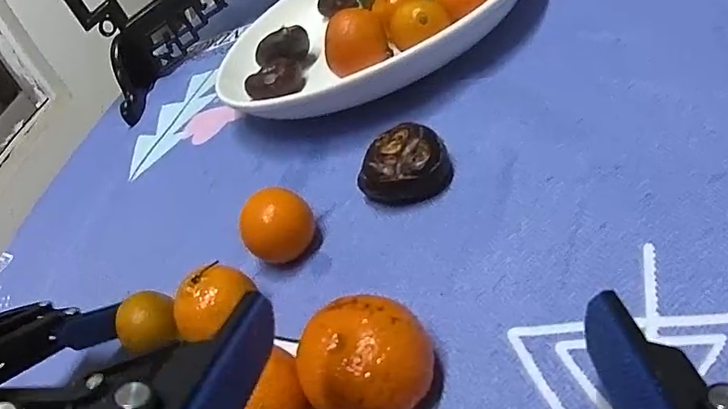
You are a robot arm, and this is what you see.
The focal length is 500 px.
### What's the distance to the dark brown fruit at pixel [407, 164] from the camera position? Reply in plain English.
The estimated depth of the dark brown fruit at pixel [407, 164] from the camera is 8.6 inches.

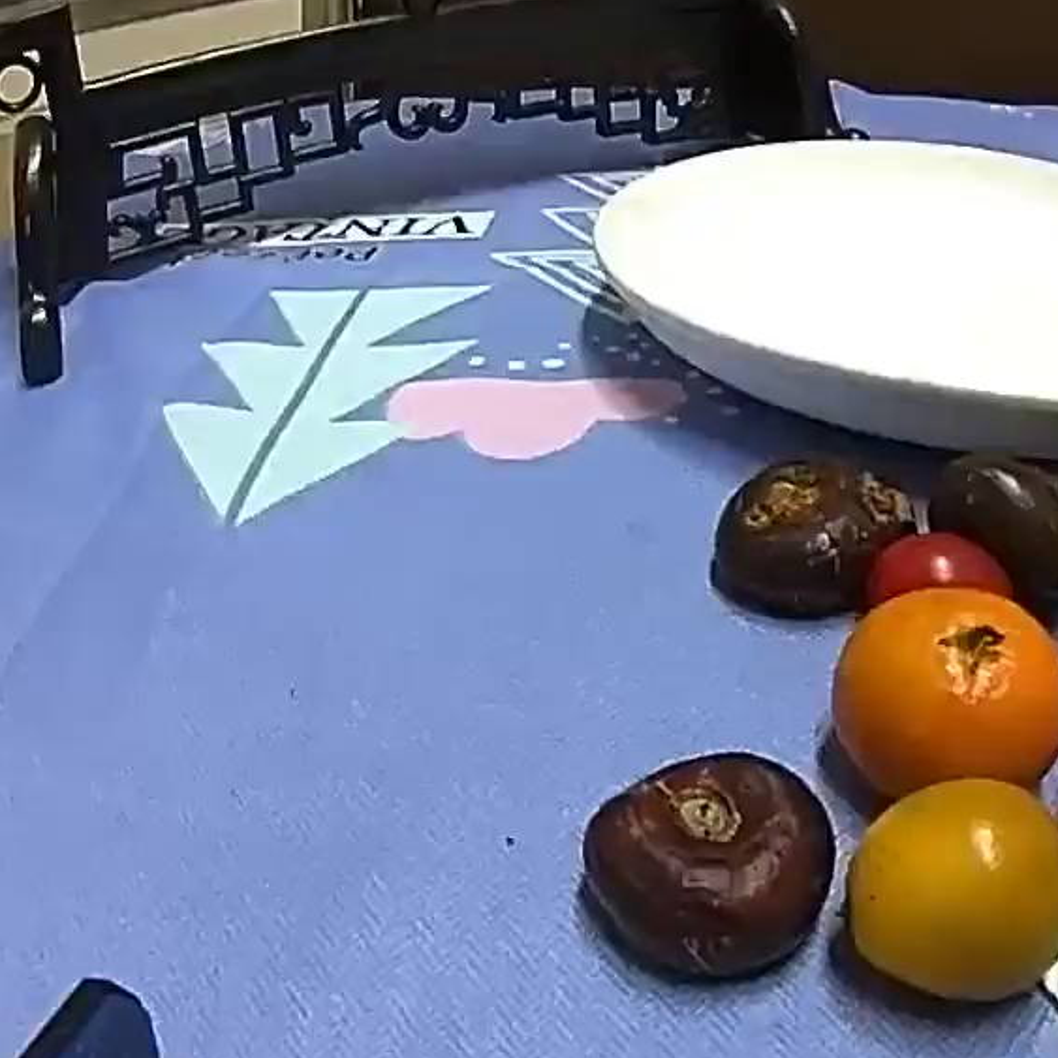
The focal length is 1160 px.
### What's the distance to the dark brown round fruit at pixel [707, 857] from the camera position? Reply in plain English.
The estimated depth of the dark brown round fruit at pixel [707, 857] from the camera is 7.3 inches.

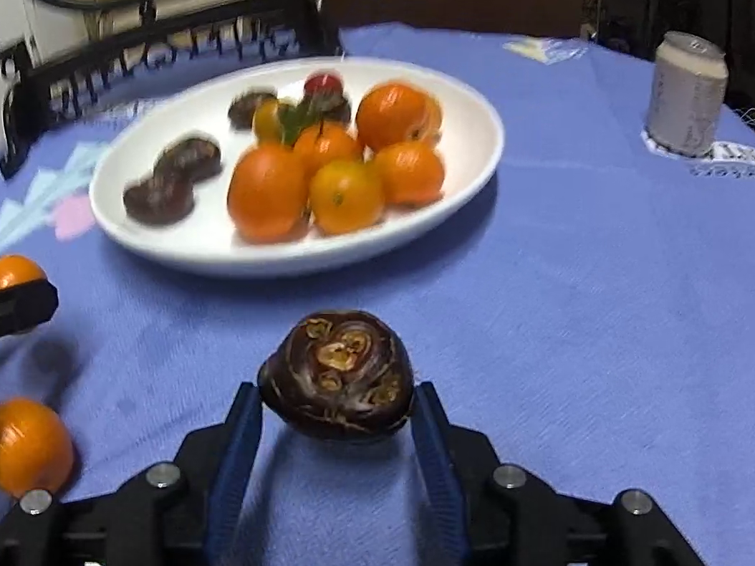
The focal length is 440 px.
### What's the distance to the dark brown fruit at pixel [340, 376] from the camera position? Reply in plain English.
The estimated depth of the dark brown fruit at pixel [340, 376] from the camera is 4.4 inches.

